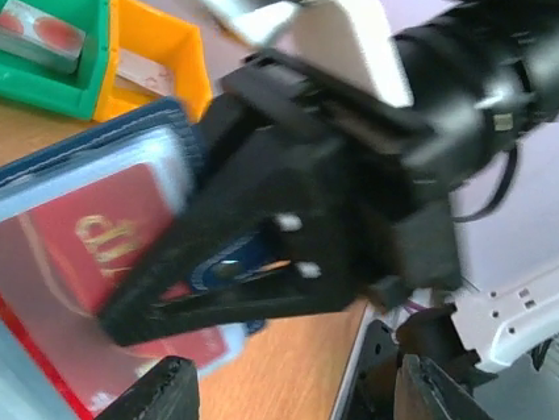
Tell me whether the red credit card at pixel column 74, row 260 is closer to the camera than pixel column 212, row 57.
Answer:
Yes
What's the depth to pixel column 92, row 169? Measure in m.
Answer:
About 0.134 meters
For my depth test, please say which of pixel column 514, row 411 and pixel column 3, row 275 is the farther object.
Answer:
Pixel column 514, row 411
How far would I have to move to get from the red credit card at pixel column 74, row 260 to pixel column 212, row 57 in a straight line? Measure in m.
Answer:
About 0.642 meters
